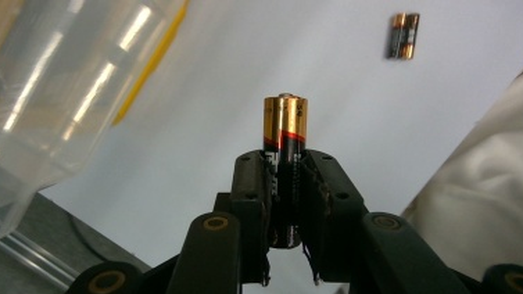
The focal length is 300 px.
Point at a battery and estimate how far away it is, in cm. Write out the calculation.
Pixel: (405, 21)
Opposite edges: (392, 33), (415, 37)
Apparent span = √((415 − 392)² + (37 − 33)²) = 23 px
Real span ≈ 2.6 cm
Depth = focal length × real span ÷ apparent span = 300 × 2.6 ÷ 23 = 33.9 cm
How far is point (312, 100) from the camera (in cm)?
36.8
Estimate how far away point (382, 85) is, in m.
0.367
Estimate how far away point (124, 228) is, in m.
0.392
